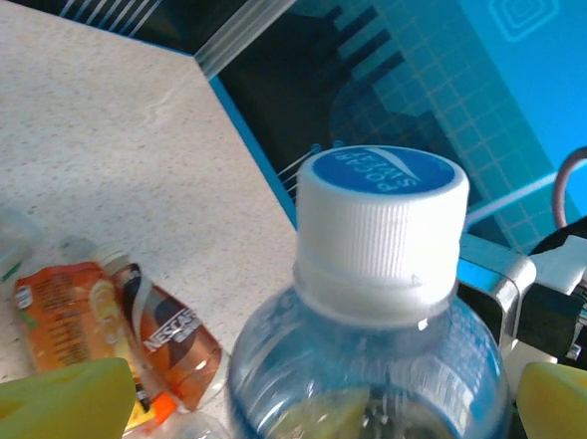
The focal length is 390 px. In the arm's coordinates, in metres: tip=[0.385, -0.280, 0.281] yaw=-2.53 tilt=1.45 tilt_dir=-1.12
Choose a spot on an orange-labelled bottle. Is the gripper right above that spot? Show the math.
Orange-labelled bottle: at (60, 310)
Where the gripper would land: below the picture
Gap right in the picture ≈ -0.023 m
Gap up in the picture ≈ 0.117 m
Picture right, in the arm's axes = (cos(yaw), sin(yaw)) = (cos(-2.53), sin(-2.53)) = (-0.819, -0.574)
Picture up, in the arm's axes = (-sin(yaw), cos(yaw)) = (0.574, -0.819)
Move = gap right * picture right + gap up * picture up = -0.023 * (-0.819, -0.574) + 0.117 * (0.574, -0.819) = (0.086, -0.083) m
Target = tip + move = (0.385, -0.280) + (0.086, -0.083) = (0.471, -0.363) m
Distance to move = sqrt(0.086^2 + (-0.083)^2) = 0.120 m
Lined up (within 0.02 m)? 0.120 >= 0.02, so no
